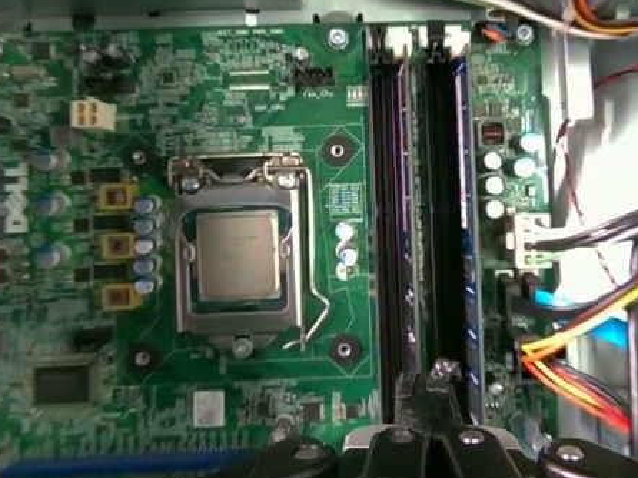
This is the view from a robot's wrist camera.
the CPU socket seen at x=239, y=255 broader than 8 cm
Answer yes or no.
No.

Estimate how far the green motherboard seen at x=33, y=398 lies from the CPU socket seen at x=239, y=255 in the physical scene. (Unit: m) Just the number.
0.093

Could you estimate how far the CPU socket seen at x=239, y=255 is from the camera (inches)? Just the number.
8.2

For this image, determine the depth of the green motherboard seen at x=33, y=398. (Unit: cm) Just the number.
20.7

